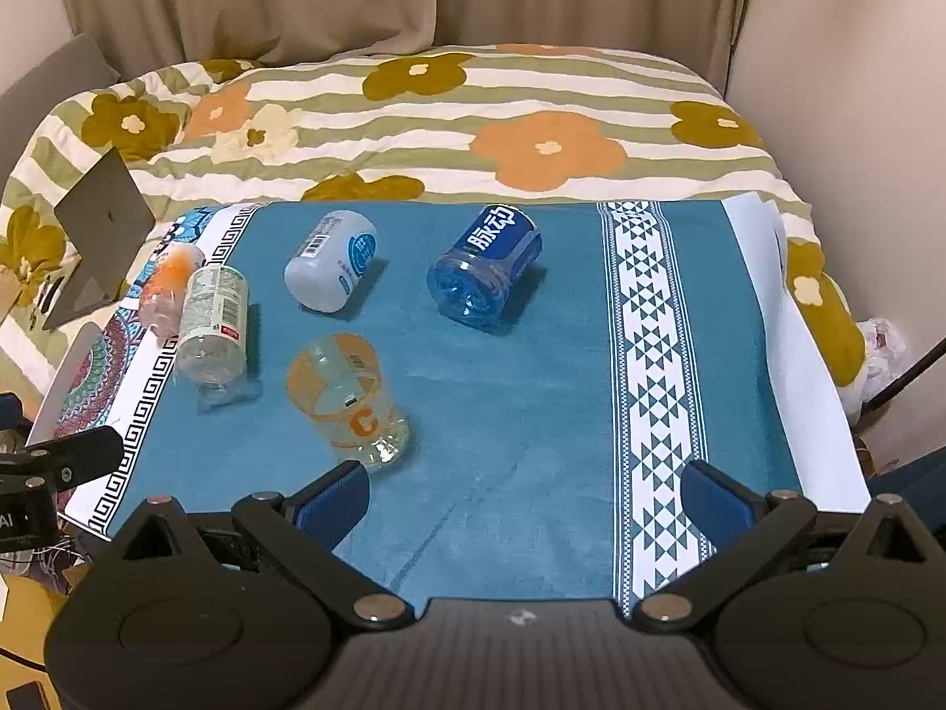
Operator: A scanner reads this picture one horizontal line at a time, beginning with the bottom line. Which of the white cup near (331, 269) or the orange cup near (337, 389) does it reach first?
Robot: the orange cup
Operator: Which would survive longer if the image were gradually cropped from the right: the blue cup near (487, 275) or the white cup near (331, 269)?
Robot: the white cup
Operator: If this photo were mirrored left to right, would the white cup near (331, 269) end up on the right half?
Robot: yes
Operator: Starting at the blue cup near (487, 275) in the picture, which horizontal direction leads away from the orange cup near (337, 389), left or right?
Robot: right
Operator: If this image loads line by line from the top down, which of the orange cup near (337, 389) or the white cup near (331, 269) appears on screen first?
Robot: the white cup
